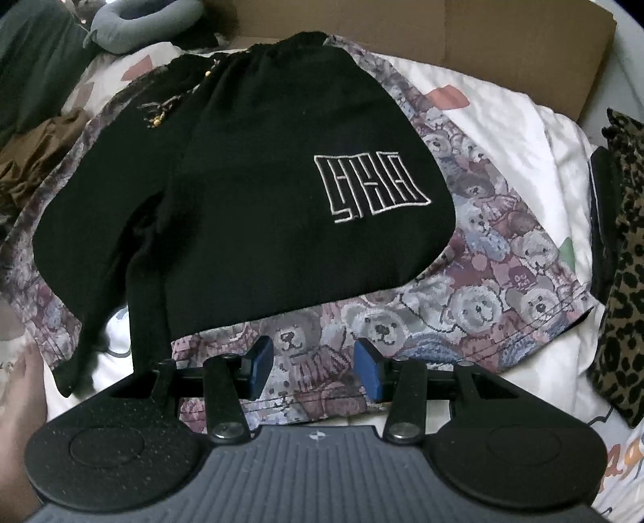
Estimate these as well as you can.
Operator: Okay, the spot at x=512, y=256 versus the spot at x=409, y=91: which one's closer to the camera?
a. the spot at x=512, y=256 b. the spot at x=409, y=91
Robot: a
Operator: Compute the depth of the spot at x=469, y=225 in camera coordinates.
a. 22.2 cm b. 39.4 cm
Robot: a
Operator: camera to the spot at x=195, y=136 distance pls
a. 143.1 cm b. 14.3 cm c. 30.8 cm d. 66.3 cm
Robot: c
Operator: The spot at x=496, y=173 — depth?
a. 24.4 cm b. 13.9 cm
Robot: a
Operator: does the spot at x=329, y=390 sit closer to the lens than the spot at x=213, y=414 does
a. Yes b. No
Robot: b
